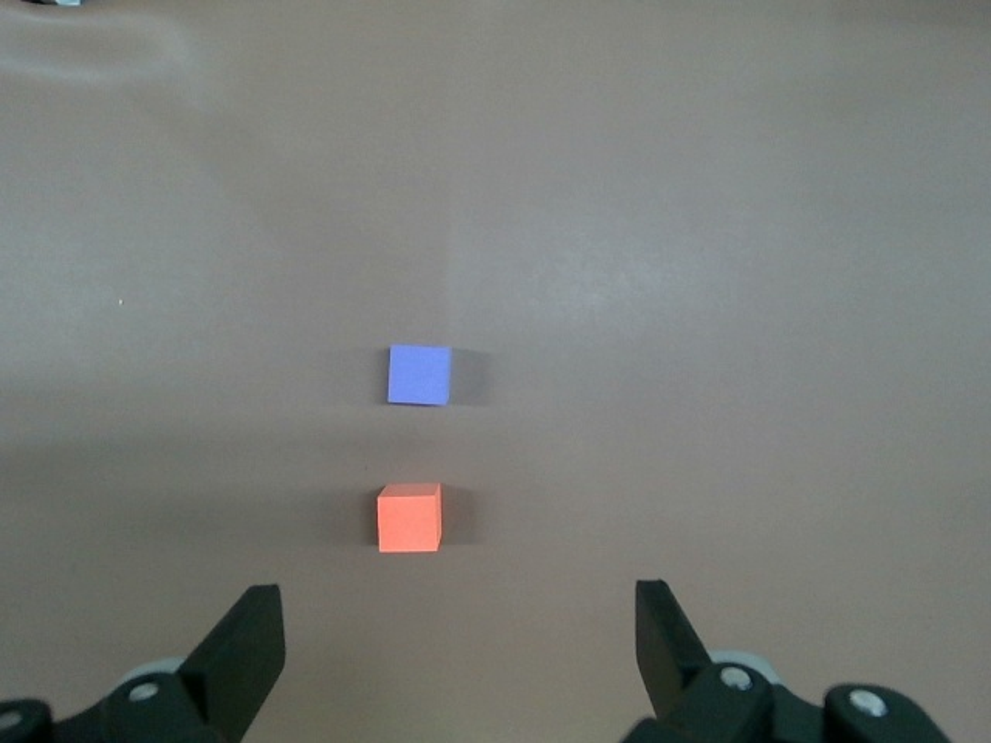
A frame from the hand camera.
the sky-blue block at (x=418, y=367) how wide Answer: It's about 6.3 centimetres across.
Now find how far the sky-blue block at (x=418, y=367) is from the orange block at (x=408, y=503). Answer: approx 14.7 centimetres
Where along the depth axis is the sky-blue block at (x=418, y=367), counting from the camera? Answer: Estimated at 62.7 centimetres.
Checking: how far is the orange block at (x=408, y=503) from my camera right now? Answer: Close to 64.0 centimetres.
